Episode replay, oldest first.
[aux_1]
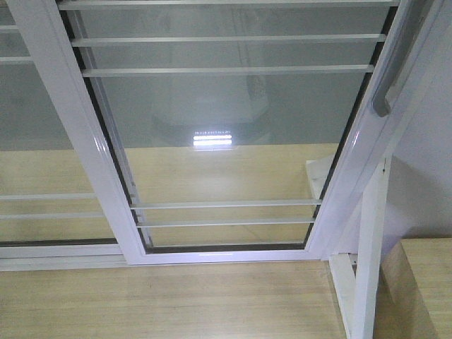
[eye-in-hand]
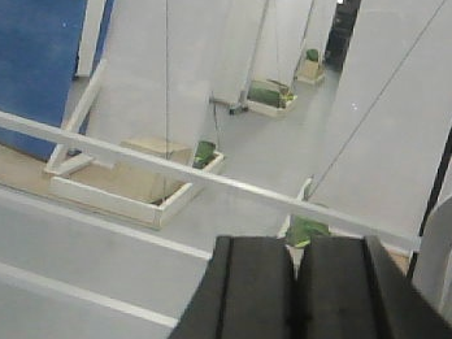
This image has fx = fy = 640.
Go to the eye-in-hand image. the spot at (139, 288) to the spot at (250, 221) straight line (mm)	118
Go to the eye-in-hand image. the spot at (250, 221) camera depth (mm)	541
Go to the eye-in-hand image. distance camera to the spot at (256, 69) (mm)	526
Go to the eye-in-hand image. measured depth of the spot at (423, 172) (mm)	505
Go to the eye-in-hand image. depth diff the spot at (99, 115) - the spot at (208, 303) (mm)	457
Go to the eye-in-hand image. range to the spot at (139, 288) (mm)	580
